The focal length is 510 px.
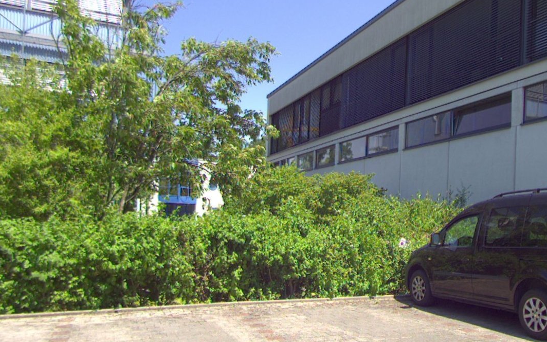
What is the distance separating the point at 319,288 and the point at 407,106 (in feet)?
34.7

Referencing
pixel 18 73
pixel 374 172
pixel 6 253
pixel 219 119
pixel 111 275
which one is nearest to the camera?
pixel 6 253

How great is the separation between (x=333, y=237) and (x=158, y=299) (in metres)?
3.19

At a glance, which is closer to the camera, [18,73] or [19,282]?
[19,282]

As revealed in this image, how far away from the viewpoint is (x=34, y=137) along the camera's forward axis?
8713mm

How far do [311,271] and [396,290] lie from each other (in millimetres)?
1967

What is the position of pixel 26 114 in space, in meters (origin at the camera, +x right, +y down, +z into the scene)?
(-3.83, -0.82, 8.55)

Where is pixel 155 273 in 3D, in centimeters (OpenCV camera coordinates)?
(-188, 159, 833)

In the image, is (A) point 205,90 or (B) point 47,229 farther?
(A) point 205,90

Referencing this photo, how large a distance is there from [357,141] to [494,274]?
692 inches

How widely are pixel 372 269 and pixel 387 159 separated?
33.1 ft

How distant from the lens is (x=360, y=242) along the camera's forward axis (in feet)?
31.5

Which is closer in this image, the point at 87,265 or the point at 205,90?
the point at 87,265

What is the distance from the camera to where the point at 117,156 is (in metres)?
11.0

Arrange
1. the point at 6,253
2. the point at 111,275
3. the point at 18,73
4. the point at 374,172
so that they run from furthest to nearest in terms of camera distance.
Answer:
the point at 374,172
the point at 18,73
the point at 111,275
the point at 6,253

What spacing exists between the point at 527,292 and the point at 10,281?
23.6ft

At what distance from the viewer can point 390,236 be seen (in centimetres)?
984

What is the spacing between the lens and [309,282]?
9.30 meters

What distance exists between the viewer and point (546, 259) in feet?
19.2

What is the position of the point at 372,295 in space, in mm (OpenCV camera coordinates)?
(1797, 2177, 8914)

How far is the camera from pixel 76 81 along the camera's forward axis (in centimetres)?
927

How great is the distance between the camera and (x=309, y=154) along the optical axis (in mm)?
29391

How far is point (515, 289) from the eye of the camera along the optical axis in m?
6.34
